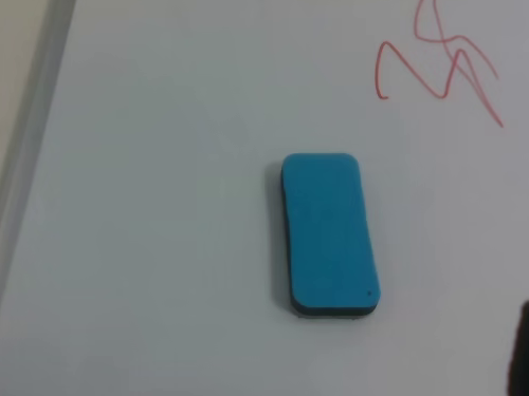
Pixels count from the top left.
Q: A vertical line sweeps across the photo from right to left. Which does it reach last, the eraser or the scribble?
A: the eraser
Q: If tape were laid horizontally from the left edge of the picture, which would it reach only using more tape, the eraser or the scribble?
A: the scribble
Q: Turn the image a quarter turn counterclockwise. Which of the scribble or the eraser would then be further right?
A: the eraser
